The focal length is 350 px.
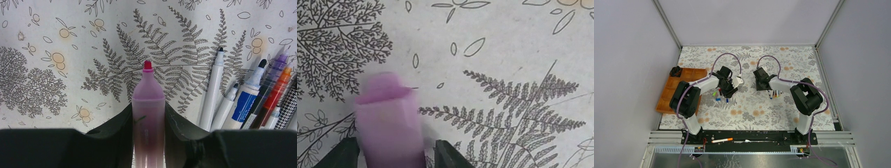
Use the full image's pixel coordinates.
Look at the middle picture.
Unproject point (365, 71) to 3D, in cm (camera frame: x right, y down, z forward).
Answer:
(-3.2, -0.5, 13.6)

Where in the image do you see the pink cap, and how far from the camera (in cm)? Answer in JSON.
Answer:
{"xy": [388, 133], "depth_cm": 13.4}

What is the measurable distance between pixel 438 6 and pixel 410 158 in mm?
60

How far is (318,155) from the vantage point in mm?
146

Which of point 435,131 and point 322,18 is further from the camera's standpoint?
point 435,131

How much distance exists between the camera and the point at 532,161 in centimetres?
16.6

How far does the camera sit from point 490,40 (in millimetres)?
140

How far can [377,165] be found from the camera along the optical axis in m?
0.137

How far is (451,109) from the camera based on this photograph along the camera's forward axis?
0.149 meters

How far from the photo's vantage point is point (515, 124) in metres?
0.157

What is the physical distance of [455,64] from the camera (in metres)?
0.141

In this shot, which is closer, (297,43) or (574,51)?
(297,43)

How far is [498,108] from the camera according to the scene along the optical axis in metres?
0.152

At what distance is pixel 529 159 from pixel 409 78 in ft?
0.226

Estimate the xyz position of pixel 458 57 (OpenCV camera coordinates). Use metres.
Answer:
(0.004, -0.010, 0.141)

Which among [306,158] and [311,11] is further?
[306,158]

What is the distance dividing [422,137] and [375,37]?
0.157 ft

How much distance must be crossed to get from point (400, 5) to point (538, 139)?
85 mm
